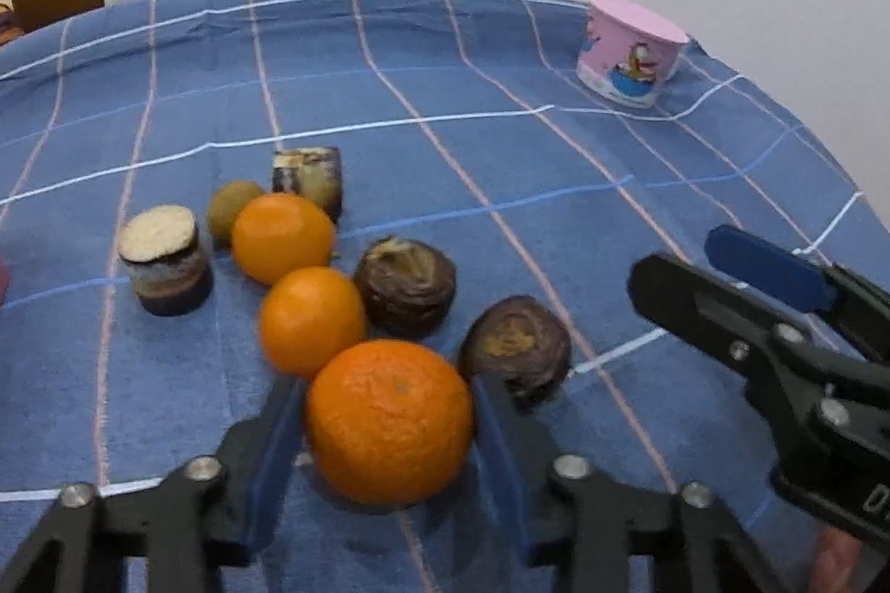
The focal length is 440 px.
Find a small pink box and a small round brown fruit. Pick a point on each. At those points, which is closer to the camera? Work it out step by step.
Small pink box: pixel (631, 49), depth ≈ 30.4 cm
Small round brown fruit: pixel (405, 282), depth ≈ 14.8 cm
Depths: 14.8 < 30.4
Closer to the camera: small round brown fruit
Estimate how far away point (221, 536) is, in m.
0.062
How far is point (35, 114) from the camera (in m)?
0.263
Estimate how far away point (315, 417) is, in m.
0.107
